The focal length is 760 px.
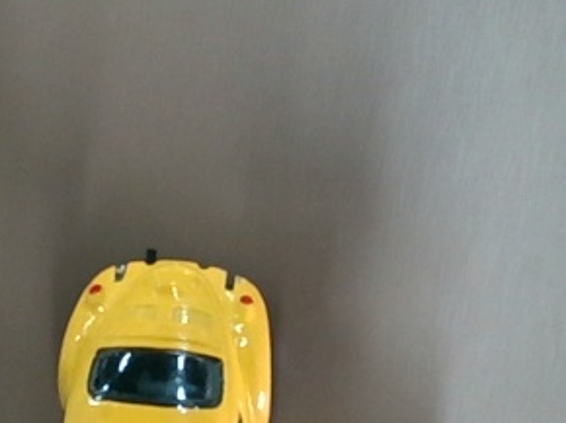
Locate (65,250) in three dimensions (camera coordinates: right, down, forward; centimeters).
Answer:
(-5.0, 0.9, 17.0)

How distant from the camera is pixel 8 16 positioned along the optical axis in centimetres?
16.9

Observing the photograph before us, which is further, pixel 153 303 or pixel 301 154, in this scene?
pixel 301 154

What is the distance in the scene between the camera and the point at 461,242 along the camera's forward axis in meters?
0.17

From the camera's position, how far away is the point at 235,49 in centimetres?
16.7

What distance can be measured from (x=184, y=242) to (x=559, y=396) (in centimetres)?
8.7

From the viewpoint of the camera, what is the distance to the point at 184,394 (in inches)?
5.50

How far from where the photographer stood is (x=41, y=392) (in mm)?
172

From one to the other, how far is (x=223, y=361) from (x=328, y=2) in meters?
0.08

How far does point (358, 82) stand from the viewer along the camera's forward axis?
16.6 centimetres

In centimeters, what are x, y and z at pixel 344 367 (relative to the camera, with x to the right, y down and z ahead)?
(1.3, 3.5, 16.9)

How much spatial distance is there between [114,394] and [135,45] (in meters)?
0.08

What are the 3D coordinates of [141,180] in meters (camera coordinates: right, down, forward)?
(-0.032, -0.007, 0.169)

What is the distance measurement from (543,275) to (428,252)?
0.95 inches

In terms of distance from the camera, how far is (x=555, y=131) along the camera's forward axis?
0.540 feet

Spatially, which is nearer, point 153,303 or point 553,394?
point 153,303

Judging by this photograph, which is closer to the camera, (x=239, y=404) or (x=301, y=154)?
(x=239, y=404)

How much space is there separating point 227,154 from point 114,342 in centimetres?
5.1

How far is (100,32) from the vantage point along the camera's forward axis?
0.17 metres

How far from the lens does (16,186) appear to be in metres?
0.17
